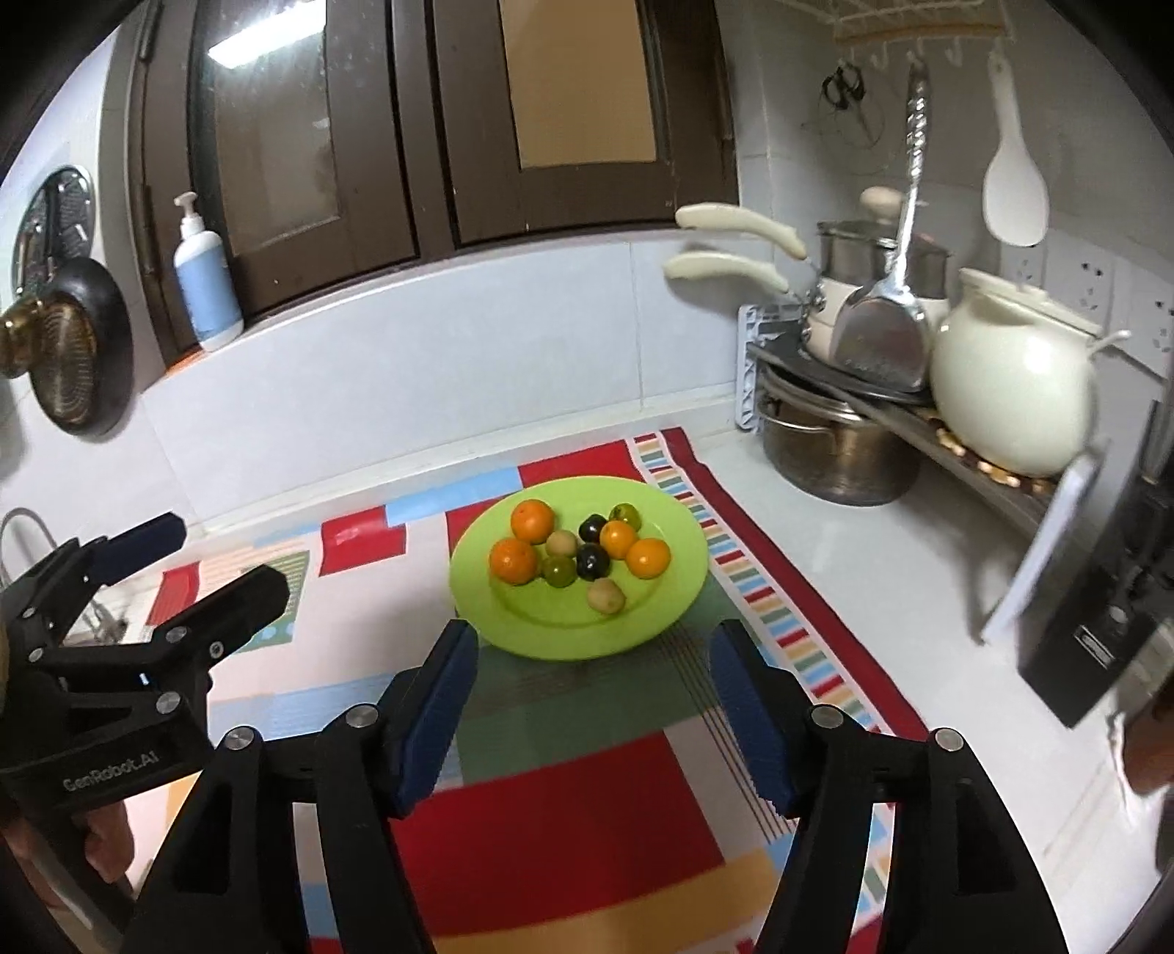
**How wide is the green plate, so I know how far to open the claw? Report lengths in centimetres. Tell me briefly.**
Just about 21 cm.

**Compute the depth of the green fruit at 560,571 in camera coordinates. Report lengths in centimetres. Tell me briefly.**
Looks like 36 cm.

